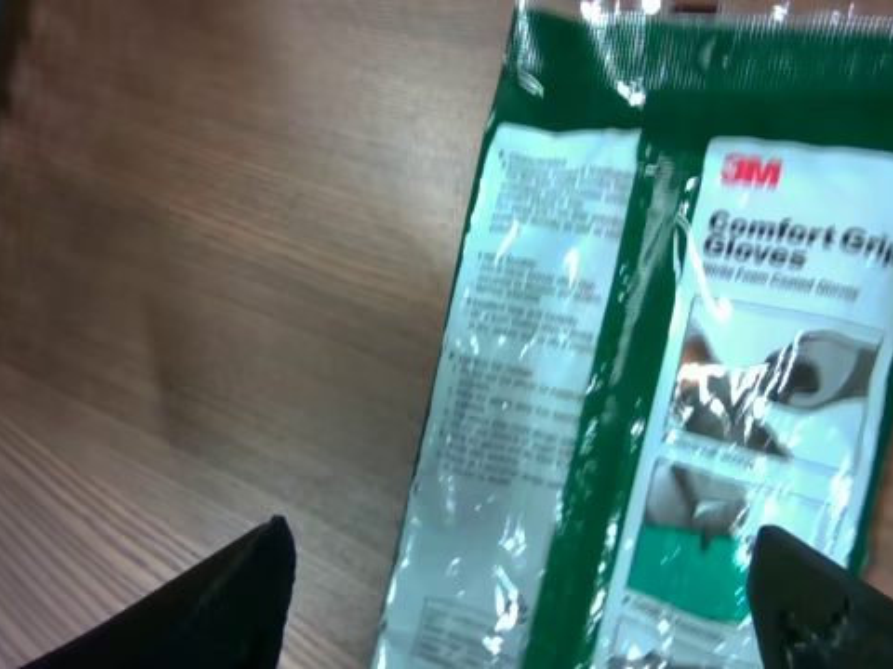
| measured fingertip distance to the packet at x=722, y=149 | 13 centimetres |
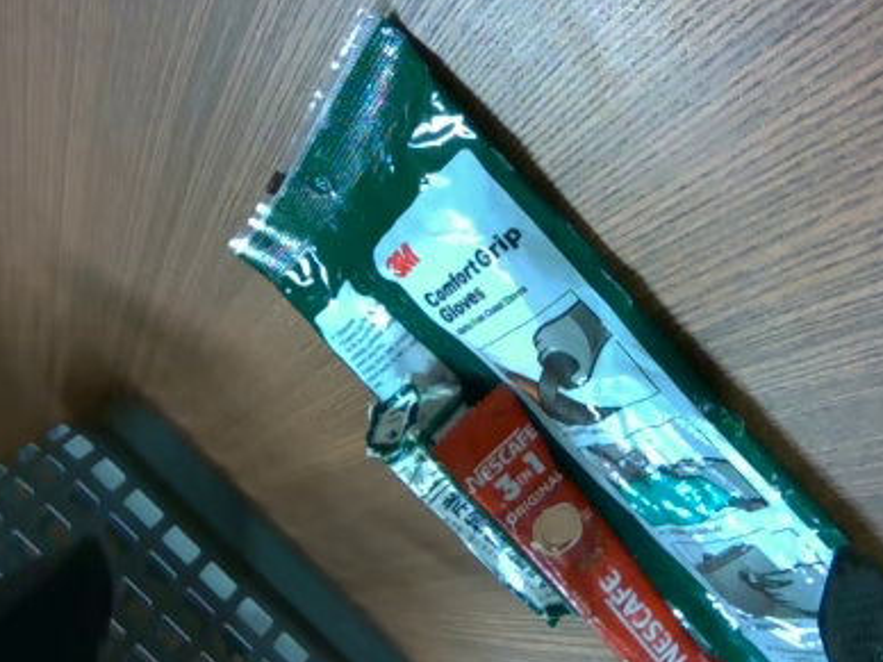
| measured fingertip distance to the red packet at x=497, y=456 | 15 centimetres |
